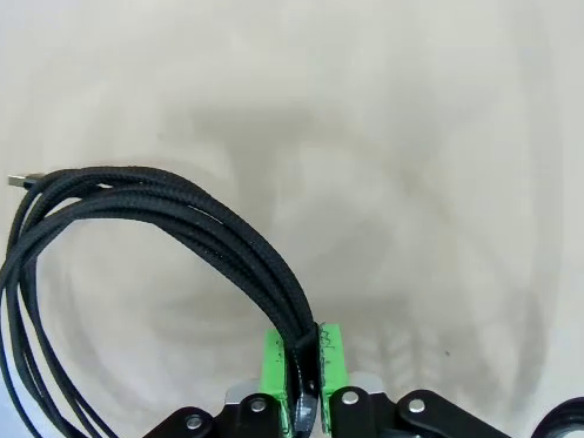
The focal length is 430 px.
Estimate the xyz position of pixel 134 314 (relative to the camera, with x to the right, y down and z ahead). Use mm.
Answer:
(-87, 52, 220)

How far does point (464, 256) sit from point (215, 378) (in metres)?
0.154

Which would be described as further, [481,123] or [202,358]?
[202,358]

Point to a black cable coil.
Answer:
[132, 244]

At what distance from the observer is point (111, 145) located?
0.617ft

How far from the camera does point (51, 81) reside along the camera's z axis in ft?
0.584

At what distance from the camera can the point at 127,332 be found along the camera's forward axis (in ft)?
0.736

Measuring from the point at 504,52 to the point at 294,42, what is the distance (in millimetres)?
96

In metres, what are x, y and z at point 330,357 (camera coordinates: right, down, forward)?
(0.011, 0.041, 0.120)

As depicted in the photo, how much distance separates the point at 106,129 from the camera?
7.31 inches

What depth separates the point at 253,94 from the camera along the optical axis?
17.9 cm

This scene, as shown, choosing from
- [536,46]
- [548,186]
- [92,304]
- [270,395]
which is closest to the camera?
[270,395]

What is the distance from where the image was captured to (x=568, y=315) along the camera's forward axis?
0.694 feet

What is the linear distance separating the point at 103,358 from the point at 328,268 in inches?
5.83

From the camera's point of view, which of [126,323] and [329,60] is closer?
[329,60]

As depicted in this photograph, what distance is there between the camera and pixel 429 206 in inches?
7.58

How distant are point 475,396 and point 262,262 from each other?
7.36 inches

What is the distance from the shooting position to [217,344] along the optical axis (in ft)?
0.734
